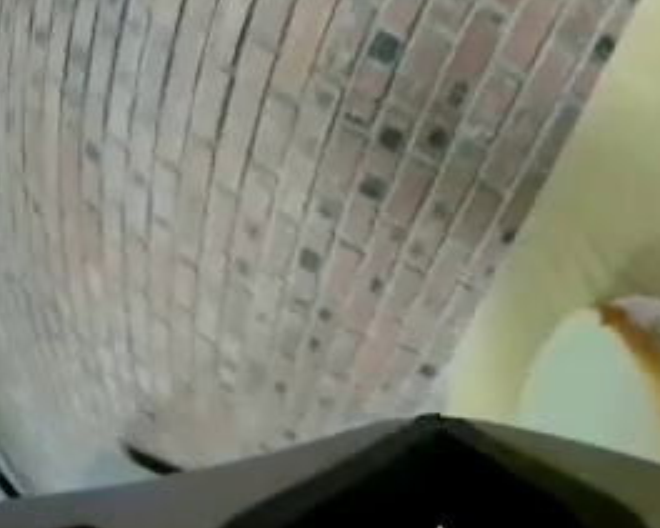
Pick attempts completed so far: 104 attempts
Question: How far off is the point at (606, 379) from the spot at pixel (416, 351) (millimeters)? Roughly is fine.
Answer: 616 mm

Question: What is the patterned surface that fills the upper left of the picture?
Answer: brickwork

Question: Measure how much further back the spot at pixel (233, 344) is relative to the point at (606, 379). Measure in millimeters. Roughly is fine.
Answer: Roughly 715 mm farther from the camera.

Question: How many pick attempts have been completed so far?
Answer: 104 attempts

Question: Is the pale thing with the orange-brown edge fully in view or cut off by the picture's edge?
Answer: cut off

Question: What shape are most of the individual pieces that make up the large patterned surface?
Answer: Most of them are rectangular.

